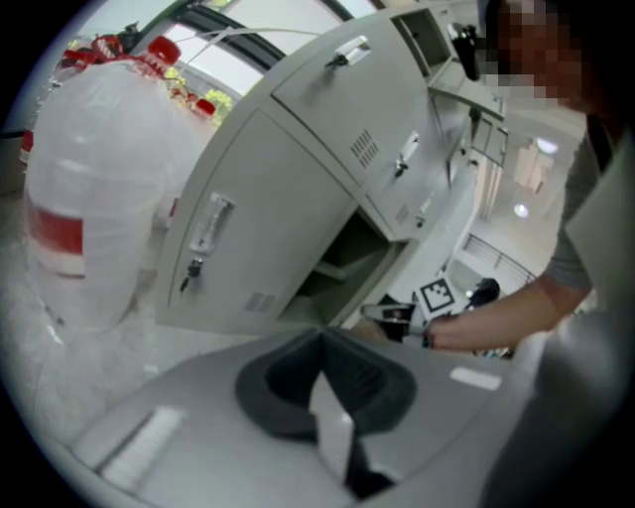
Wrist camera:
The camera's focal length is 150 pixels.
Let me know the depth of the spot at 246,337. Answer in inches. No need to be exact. 15 inches
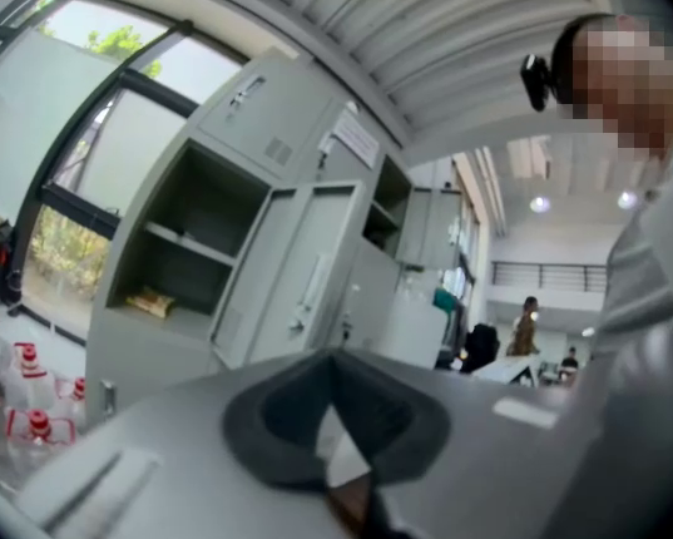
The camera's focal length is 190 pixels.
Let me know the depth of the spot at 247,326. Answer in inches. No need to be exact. 13 inches
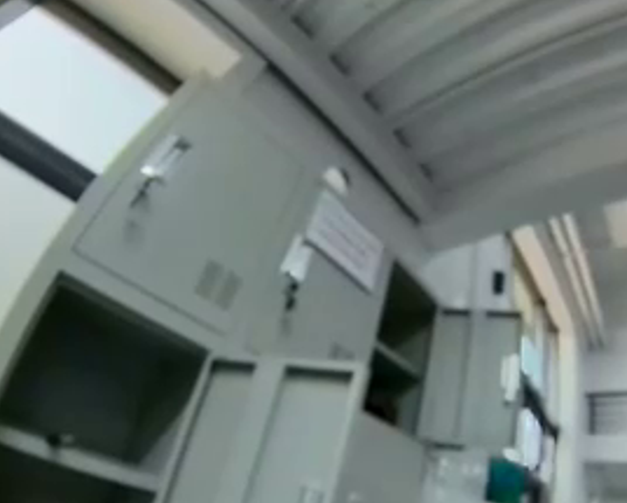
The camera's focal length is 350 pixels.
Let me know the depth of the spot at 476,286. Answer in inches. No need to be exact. 94 inches
